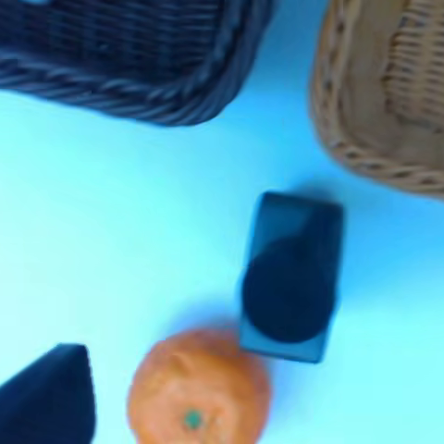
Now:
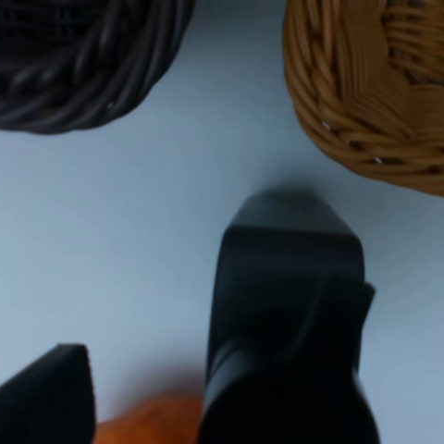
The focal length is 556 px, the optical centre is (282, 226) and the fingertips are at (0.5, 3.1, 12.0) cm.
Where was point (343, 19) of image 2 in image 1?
[349, 77]
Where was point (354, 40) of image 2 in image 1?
[355, 90]
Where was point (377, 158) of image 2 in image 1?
[366, 165]
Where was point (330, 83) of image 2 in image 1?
[336, 115]
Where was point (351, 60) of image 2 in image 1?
[353, 103]
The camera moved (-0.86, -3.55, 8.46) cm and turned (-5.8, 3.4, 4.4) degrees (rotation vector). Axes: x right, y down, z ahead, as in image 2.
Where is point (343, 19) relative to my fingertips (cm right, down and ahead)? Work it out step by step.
Same point in image 1: (349, 77)
Lens distortion: small
Corrected for the turn = (349, 77) rotated by (5.8, -3.4, -4.4) degrees = (303, 12)
Parallax in x = 303 - 343 = -40 px
Pixels from centre = 303 - 282 = 21 px
Depth = (focal length · move right - pixels from centre · move ahead) / parallax = (556 · (-0.86) - 21 · 8.46) / (-40) = (-478.16 - 177.66) / (-40) = -655.82 / (-40) = 16.4 cm
Right of the camera = (x - centre x) · depth / focal length = (343 - 282) · 16.4 / 556 = 1.8 cm
Down from the camera = (y - centre y) · depth / focal length = (19 - 226) · 16.4 / 556 = -6.1 cm
Offset = (right, down, depth) - fingertips = (1.8, -6.1, 16.4) - (0.5, 3.1, 12.0) = (1.3, -9.2, 4.4) cm
Is that point where the fingertips would close? no
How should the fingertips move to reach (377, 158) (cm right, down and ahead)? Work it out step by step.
Same point in image 1: (366, 165)
Lens distortion: small
Corrected for the turn = (366, 165) rotated by (5.8, -3.4, -4.4) degrees = (327, 103)
Parallax in y = 103 - 158 = -55 px
Pixels from centre = 103 - 226 = -123 px
Depth = (focal length · move down - pixels from centre · move ahead) / parallax = (556 · (-3.55) - (-123) · 8.46) / (-55) = (-1973.8 - (-1040.58)) / (-55) = -933.22 / (-55) = 17.0 cm
Right of the camera = (x - centre x) · depth / focal length = (377 - 282) · 17.0 / 556 = 2.9 cm
Down from the camera = (y - centre y) · depth / focal length = (158 - 226) · 17.0 / 556 = -2.1 cm
Offset = (right, down, depth) - fingertips = (2.9, -2.1, 17.0) - (0.5, 3.1, 12.0) = (2.4, -5.2, 5.0) cm
Is that point where the fingertips would close? no
